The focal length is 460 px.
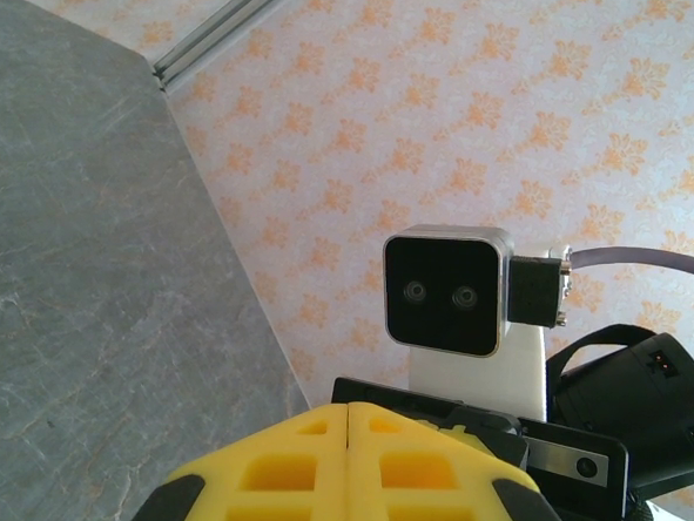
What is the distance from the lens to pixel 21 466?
31.6 cm

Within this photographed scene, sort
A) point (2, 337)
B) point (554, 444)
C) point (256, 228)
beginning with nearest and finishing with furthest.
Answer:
point (554, 444) → point (2, 337) → point (256, 228)

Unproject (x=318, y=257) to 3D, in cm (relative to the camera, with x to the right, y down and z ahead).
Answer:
(-4.5, -0.5, 73.8)

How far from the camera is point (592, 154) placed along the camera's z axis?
608 mm

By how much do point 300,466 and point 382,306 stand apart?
643 millimetres

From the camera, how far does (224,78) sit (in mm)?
772

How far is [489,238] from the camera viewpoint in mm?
148

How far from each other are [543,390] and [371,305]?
0.556 meters

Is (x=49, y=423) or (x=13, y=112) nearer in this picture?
(x=49, y=423)

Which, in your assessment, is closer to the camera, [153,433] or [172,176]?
[153,433]

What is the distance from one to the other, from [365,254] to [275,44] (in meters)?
0.371

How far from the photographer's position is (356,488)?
0.201 ft

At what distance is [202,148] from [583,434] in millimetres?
765

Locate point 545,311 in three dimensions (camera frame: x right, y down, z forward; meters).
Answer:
(0.064, 0.016, 0.149)

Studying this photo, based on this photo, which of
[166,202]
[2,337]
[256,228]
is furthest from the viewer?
[256,228]

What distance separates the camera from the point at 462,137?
65.8 cm

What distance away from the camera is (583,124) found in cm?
61.0

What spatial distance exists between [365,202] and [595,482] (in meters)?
0.588

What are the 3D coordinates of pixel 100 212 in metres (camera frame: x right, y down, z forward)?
(-0.264, -0.051, 0.488)

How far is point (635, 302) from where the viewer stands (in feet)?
2.020

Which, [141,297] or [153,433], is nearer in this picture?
[153,433]

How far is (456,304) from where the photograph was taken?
0.155m

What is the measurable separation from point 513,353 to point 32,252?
0.409 metres
